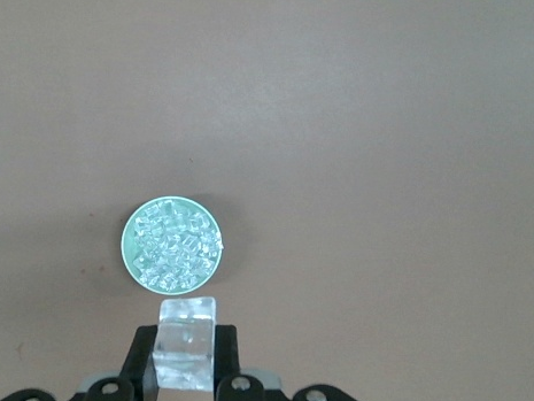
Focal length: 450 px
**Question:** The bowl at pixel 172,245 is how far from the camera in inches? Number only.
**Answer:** 24.0

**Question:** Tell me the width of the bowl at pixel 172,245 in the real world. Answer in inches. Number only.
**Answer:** 5.3

